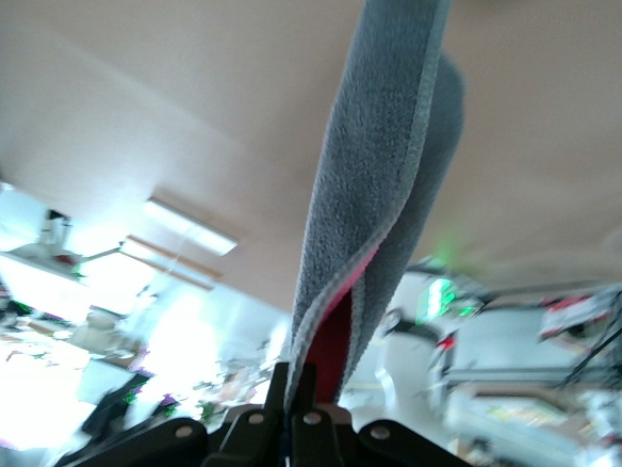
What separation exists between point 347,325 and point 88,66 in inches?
26.58

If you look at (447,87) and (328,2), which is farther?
(328,2)

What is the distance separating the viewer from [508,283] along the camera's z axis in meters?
0.854

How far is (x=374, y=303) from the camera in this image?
166 mm

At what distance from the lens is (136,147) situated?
2.692 feet

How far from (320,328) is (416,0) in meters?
0.138

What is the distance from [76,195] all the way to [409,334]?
93.1 cm

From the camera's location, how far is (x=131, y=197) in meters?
1.029

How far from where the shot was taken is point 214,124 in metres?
0.684

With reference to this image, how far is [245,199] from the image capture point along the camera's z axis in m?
0.873

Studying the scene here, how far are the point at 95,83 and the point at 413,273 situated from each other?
0.725 m

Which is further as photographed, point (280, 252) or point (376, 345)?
point (280, 252)

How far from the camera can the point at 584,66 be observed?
41.9cm

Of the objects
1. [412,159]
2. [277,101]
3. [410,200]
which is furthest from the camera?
[277,101]

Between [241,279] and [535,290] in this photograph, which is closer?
[535,290]

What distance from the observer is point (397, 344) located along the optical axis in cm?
86.4

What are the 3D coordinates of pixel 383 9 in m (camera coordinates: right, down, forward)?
(0.030, -0.092, 0.167)

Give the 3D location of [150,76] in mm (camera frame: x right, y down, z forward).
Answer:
(-242, -237, 628)

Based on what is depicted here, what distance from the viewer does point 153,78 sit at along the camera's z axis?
630mm

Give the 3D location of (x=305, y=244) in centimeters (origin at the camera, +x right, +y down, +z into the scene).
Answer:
(-0.2, 0.4, 15.7)

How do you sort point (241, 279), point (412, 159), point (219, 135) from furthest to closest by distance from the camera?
point (241, 279) > point (219, 135) > point (412, 159)

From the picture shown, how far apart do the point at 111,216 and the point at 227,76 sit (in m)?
0.773

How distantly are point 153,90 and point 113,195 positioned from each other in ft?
1.608
